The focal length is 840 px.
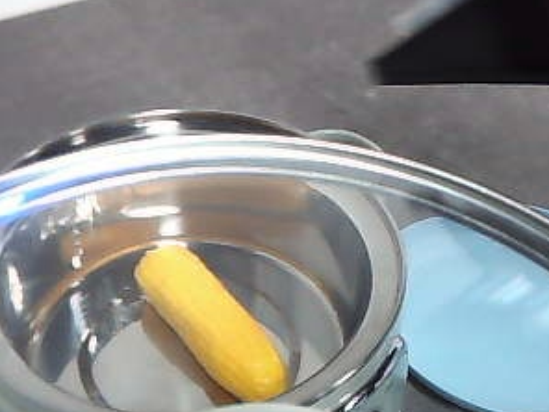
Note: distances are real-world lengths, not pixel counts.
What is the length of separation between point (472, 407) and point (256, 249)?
6.67 inches

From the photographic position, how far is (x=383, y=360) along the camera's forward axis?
1.371ft

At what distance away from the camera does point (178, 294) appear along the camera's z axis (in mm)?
491

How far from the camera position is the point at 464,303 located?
0.597 m

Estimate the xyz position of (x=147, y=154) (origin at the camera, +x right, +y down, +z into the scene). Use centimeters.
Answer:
(-3.0, -1.2, 20.4)

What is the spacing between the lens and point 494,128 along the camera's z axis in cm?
76.0

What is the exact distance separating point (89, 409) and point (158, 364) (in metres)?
0.136

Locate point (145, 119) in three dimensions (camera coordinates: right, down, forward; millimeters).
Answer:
(-79, -53, 523)

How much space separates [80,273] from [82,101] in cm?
31.4

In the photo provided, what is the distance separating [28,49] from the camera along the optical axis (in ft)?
2.753

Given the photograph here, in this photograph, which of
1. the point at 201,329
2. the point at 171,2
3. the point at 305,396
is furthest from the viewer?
the point at 171,2

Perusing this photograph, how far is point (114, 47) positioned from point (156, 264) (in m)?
0.399

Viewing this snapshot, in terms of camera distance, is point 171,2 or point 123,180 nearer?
point 123,180

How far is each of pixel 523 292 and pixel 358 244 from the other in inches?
7.35

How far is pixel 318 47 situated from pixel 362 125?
13.1 centimetres

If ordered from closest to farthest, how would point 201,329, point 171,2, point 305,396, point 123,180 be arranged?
point 123,180 → point 305,396 → point 201,329 → point 171,2

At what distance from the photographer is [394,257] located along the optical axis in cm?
45.4

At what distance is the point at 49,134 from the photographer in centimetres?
73.9

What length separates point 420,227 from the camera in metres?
0.648

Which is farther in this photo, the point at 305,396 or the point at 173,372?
the point at 173,372

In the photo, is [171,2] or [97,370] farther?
[171,2]

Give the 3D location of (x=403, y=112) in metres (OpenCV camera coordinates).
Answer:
(0.118, -0.085, 0.777)

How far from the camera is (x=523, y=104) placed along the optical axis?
788mm
